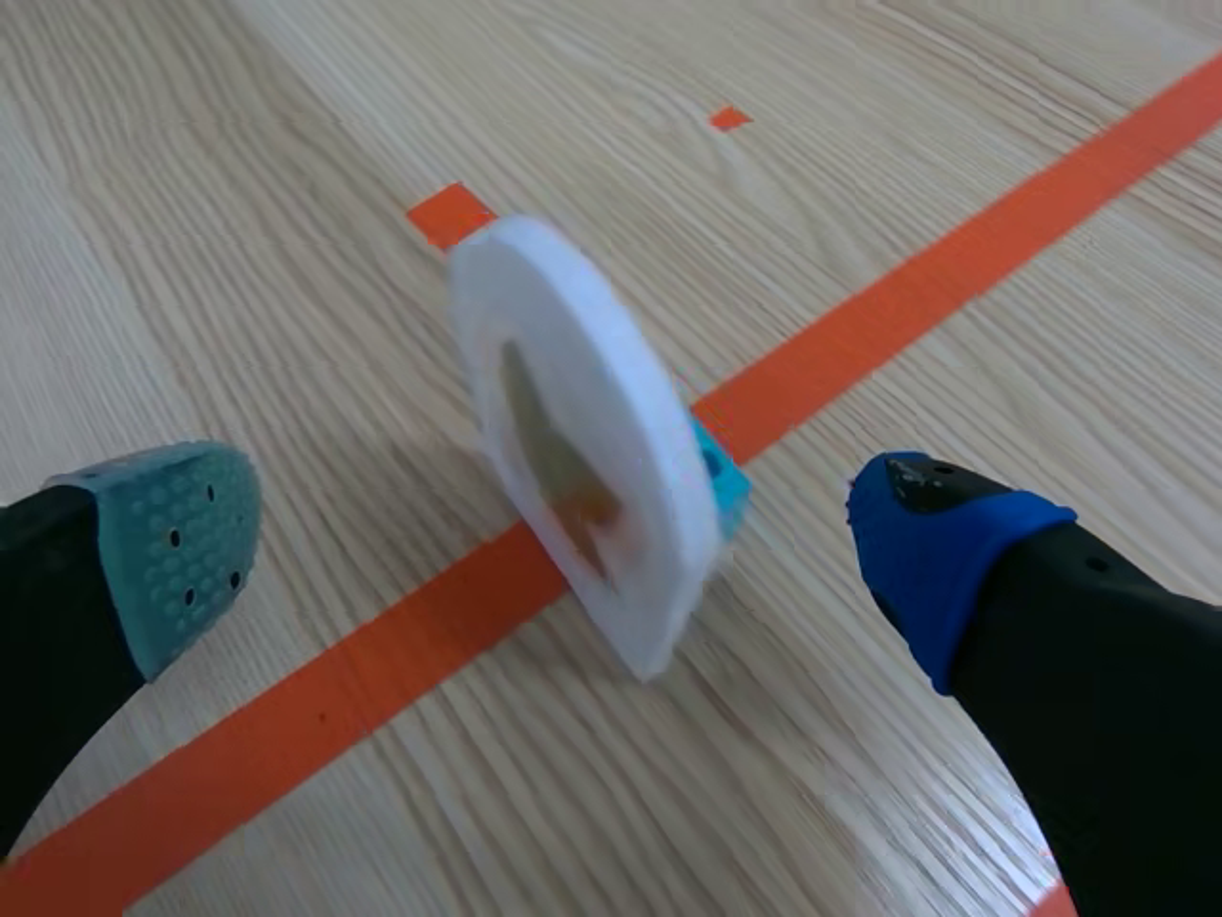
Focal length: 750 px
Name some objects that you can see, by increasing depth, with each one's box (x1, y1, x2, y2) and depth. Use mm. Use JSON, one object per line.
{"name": "teal plastic block", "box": [48, 441, 260, 680], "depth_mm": 93}
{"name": "teal plastic block", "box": [691, 418, 750, 543], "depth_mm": 144}

